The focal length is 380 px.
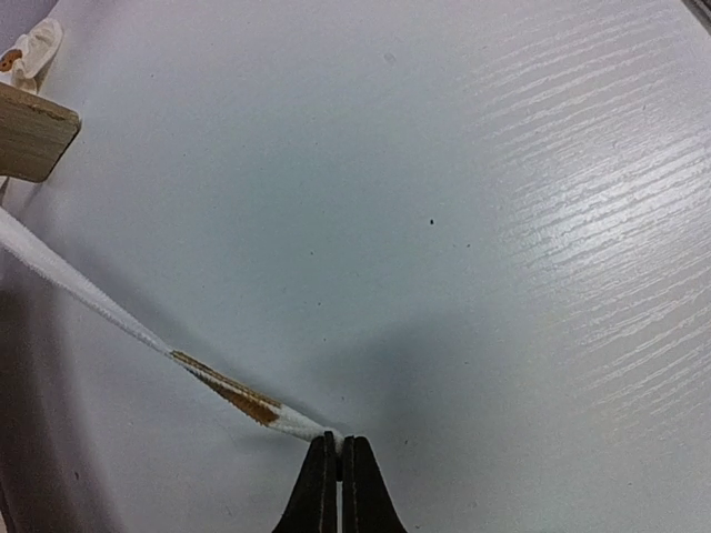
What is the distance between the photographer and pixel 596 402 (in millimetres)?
81

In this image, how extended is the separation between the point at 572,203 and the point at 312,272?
0.081m

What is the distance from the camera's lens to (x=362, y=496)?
0.066 meters

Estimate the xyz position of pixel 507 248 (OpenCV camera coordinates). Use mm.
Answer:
(44, -3, 97)

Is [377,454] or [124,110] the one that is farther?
[124,110]

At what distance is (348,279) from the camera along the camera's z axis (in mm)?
115

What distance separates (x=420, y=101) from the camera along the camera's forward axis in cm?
11.1

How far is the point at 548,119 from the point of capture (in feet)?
0.308

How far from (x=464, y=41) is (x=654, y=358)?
0.112 m

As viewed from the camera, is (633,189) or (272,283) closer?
(633,189)

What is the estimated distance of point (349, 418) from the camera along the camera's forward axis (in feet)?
0.362

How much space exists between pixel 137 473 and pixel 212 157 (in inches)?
6.34

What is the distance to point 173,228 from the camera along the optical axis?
0.501 ft

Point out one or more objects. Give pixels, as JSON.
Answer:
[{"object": "tie string", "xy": [133, 328]}]

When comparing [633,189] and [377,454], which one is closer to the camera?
[633,189]

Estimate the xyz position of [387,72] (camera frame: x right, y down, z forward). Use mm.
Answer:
(14, -64, 117)

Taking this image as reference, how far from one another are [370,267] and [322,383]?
40 millimetres

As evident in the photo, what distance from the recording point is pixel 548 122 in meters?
0.094
